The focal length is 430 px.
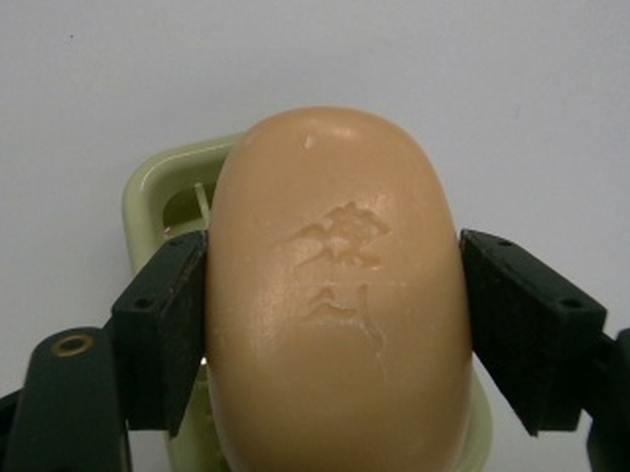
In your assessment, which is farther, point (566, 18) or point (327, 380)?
point (566, 18)

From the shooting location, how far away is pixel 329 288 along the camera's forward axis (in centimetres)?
8.0

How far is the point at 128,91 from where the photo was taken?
0.188 meters

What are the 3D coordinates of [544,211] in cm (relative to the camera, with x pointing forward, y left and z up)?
(18.3, -9.5, 1.0)

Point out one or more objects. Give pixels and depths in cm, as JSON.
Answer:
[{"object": "pale green soap dish", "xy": [168, 193], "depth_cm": 14.3}]

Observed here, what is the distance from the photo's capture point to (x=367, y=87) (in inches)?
7.91

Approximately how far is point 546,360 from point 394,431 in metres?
0.028

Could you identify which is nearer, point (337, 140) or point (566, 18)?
point (337, 140)

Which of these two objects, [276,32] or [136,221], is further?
[276,32]

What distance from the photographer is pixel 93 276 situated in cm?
15.3

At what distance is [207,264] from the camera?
8.9 cm

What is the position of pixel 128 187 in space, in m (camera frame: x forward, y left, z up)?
(0.134, 0.060, 0.015)

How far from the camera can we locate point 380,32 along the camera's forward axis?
0.216 metres

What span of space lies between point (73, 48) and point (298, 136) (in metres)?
0.163

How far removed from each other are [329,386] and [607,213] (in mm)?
167

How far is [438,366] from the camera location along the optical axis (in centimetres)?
8.0

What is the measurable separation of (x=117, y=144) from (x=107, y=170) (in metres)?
0.013

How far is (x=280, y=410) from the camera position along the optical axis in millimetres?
74
